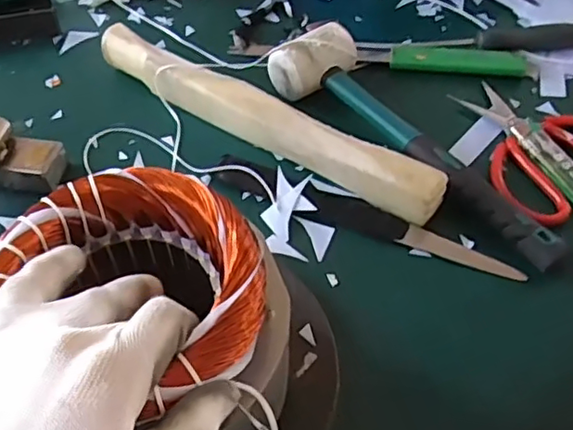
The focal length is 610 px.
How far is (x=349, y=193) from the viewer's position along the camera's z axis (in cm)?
47.3

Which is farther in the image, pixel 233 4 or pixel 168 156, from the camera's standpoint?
pixel 233 4

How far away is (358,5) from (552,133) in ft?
0.80

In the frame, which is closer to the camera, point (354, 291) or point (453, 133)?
point (354, 291)

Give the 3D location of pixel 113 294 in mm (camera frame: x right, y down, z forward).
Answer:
(-76, 35, 260)

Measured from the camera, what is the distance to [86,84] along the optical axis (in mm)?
565

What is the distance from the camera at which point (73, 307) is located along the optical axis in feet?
0.79

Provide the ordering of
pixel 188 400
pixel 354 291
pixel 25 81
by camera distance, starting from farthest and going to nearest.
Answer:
pixel 25 81 → pixel 354 291 → pixel 188 400

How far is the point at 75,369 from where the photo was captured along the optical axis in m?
0.20

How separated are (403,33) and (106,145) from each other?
12.09 inches

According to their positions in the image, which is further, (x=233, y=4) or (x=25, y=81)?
(x=233, y=4)

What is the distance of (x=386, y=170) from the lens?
44.8 cm

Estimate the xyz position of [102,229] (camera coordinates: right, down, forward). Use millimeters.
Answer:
(-97, 8, 315)

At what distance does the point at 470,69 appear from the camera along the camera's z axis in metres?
0.55

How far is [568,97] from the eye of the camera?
54.2 cm

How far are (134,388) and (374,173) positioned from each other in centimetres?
28.0

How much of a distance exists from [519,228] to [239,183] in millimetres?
207

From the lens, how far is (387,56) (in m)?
0.57

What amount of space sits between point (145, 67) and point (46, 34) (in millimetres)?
160

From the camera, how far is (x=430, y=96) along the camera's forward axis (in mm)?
553

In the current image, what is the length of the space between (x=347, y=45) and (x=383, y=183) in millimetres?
145

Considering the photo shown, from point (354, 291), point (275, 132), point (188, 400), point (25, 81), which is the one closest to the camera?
point (188, 400)

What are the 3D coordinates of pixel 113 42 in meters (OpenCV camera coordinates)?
(-0.159, -0.159, 0.552)
